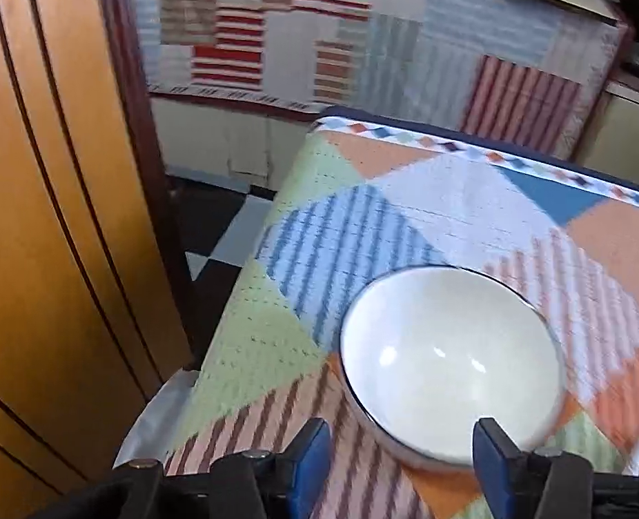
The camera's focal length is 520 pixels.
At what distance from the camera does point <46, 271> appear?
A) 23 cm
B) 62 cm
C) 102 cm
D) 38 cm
D
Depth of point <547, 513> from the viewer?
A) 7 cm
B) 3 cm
A
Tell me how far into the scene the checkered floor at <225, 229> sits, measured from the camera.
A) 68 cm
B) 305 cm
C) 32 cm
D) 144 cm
D
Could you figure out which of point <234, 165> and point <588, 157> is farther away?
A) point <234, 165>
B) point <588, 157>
A
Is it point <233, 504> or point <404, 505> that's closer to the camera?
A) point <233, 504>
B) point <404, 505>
A
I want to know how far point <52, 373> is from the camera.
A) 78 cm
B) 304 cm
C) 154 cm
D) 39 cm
D
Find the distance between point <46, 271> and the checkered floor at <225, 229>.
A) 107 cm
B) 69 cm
A
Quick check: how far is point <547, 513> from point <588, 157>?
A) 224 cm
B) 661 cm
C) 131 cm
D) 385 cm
C
